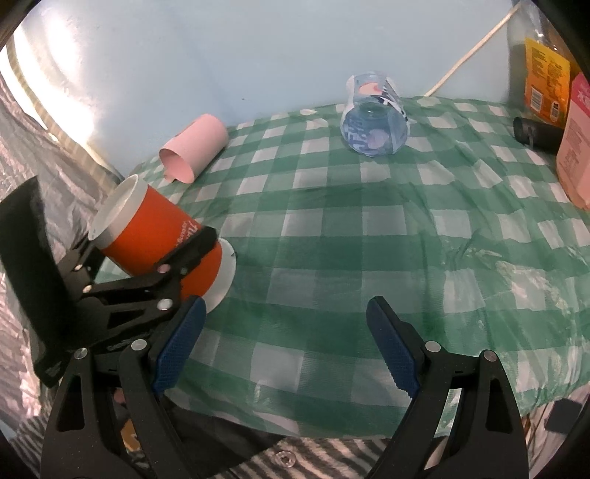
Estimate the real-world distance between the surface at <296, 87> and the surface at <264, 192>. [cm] around 21.6 cm
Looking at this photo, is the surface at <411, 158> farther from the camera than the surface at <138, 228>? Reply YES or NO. YES
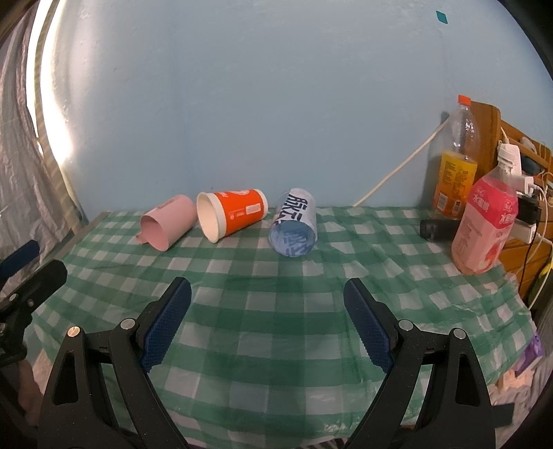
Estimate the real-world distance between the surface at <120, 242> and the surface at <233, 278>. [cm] around 29.5 cm
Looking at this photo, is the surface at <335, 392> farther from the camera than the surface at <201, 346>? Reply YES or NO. NO
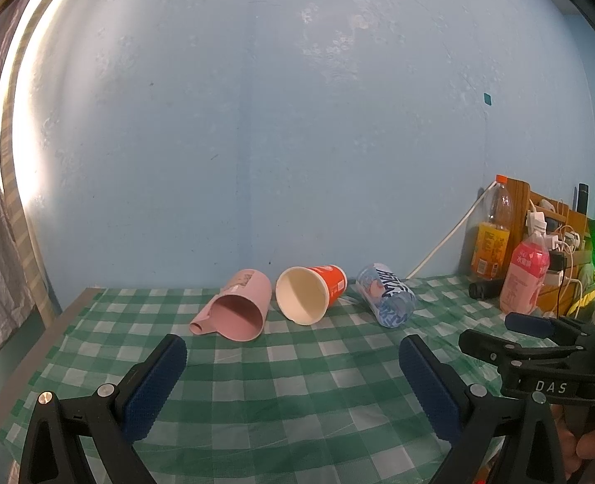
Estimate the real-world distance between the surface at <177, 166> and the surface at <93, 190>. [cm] around 19.0 cm
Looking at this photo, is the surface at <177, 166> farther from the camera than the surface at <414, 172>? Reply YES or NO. NO
